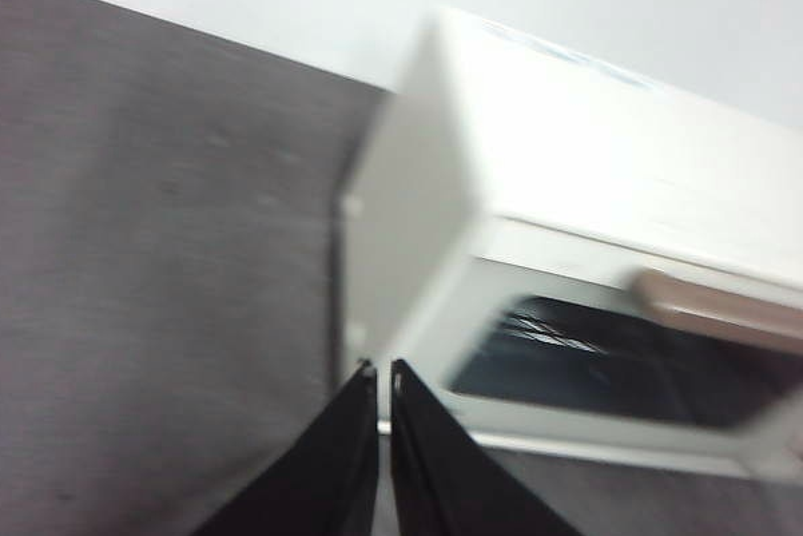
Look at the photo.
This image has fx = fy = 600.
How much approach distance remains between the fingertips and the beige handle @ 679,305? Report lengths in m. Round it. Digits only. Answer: 0.12
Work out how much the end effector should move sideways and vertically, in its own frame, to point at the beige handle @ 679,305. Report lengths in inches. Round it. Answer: right: 5, down: 2
